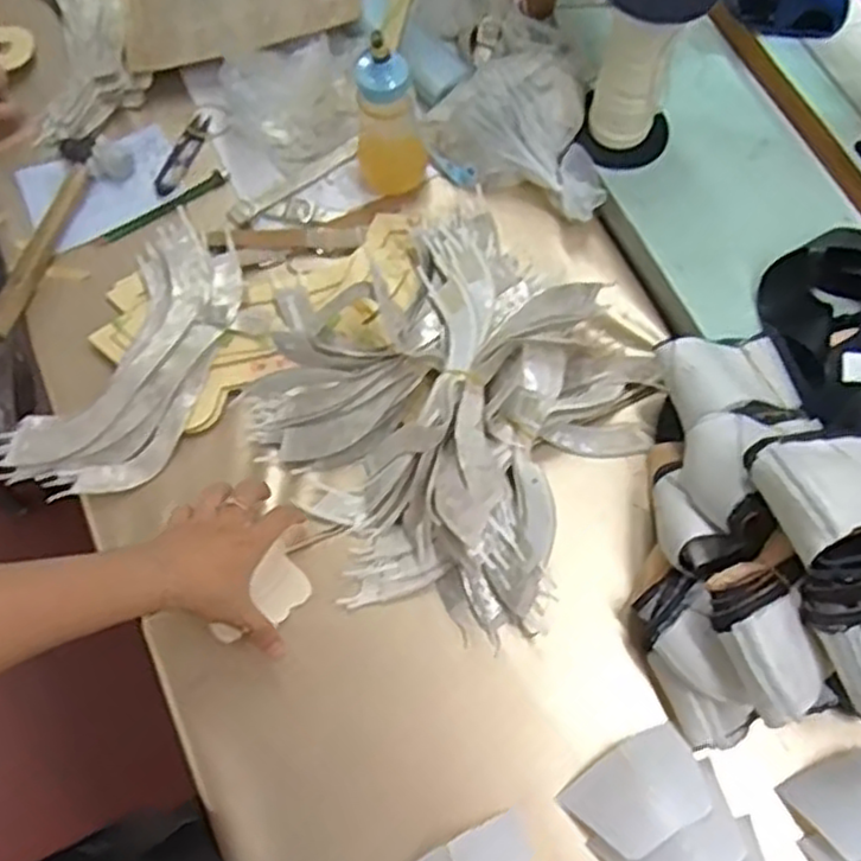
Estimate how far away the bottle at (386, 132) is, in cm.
72.3
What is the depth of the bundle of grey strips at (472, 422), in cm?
67.0
